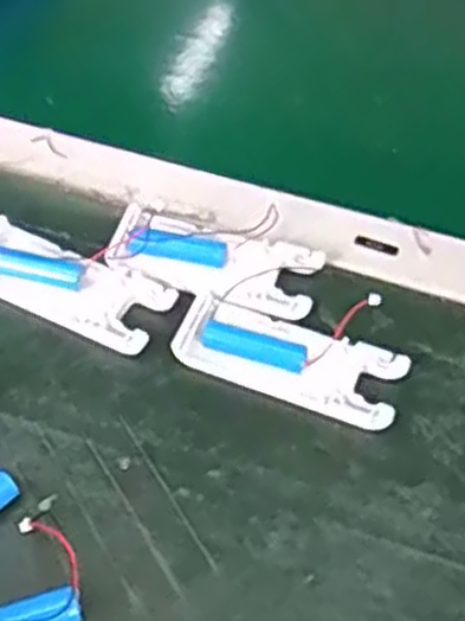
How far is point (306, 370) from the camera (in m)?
0.41
